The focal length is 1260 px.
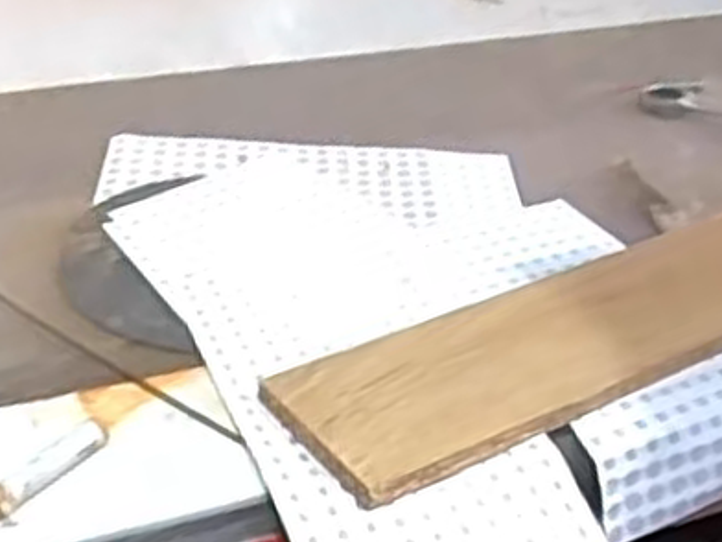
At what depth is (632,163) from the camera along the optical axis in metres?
0.81

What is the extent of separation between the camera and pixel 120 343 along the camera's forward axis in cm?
62.4

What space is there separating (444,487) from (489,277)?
0.18 metres

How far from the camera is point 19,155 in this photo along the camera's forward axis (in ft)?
2.59

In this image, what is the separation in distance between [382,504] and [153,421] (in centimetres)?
11.4

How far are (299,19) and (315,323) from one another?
1.321ft

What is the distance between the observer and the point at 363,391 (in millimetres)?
586

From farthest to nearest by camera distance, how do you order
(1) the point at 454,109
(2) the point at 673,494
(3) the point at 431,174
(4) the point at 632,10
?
1. (4) the point at 632,10
2. (1) the point at 454,109
3. (3) the point at 431,174
4. (2) the point at 673,494

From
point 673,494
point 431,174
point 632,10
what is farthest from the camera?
point 632,10

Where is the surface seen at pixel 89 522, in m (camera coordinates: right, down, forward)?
(-0.112, 0.103, 0.520)

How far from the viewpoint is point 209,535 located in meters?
0.53

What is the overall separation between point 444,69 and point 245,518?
1.589 ft

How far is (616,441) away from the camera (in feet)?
1.94

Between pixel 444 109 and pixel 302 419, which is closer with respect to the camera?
pixel 302 419

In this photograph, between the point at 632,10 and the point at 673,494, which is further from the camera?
the point at 632,10

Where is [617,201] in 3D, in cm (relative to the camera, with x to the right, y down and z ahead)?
(15.8, -4.3, 77.0)

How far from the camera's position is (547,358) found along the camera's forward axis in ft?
1.99

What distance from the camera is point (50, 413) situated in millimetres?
570

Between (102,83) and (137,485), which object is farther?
(102,83)

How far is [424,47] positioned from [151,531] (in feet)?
1.74

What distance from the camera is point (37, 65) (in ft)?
2.91

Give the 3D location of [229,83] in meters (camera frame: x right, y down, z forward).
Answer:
(-0.094, -0.133, 0.904)

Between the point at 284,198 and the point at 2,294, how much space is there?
0.599 ft
